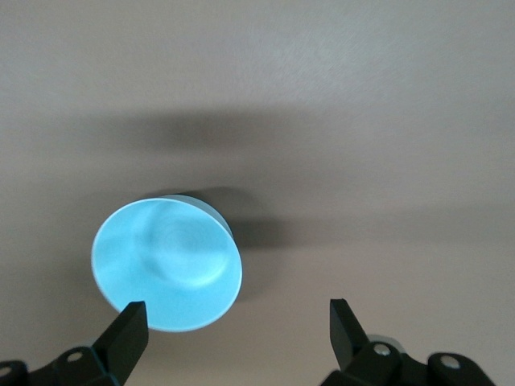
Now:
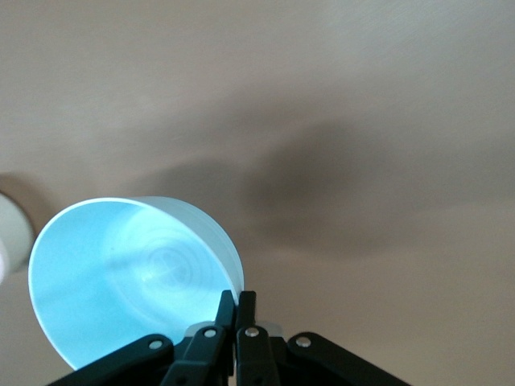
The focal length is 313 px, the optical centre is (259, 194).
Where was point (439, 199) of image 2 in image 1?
[91, 237]
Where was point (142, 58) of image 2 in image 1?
out of view
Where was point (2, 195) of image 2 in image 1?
out of view
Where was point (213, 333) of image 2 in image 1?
on the gripper
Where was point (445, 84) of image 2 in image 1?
[86, 148]
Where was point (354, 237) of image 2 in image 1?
[26, 260]
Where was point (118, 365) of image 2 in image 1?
on the gripper
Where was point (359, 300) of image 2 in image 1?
[35, 318]
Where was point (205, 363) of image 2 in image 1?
on the gripper
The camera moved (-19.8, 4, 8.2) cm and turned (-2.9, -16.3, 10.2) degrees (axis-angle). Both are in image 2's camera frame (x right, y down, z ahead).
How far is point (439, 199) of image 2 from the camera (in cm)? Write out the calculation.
In image 1: (91, 237)
Lens distortion: small
Without the rotation = (91, 237) rotated by (2.9, 16.3, -10.2) degrees = (201, 236)
Shift in x = 201 - 439 = -238 px
Pixels from centre = 201 - 259 = -58 px
Depth = (focal length * move right - pixels from centre * move ahead) / shift = (313 * (-19.8) - (-58) * 8.2) / (-238) = (-6197.4 - (-475.6)) / (-238) = -5721.8 / (-238) = 24.0 cm
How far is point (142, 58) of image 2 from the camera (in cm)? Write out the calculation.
In image 1: out of view, so can't triangulate
Depth by eye ≈ 24.9 cm
